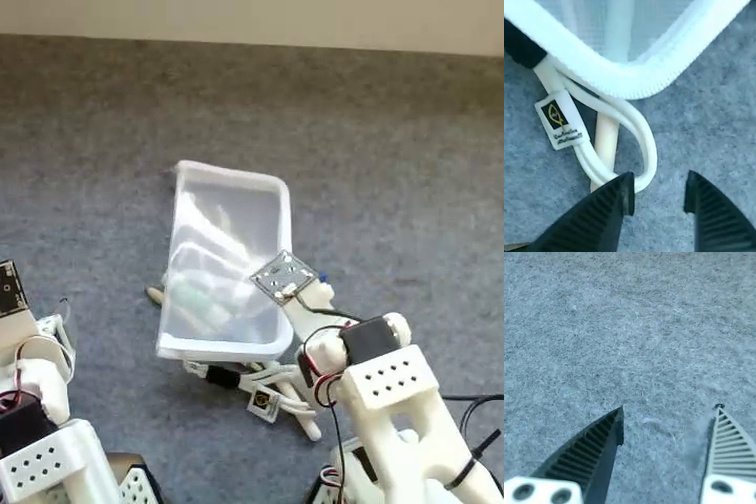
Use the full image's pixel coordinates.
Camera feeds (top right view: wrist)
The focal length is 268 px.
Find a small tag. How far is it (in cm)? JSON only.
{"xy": [559, 127], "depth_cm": 14.3}
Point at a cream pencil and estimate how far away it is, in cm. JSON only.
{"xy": [606, 142], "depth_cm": 14.6}
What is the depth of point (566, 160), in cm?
15.7
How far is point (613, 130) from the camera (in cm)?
14.5
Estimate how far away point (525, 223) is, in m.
0.17
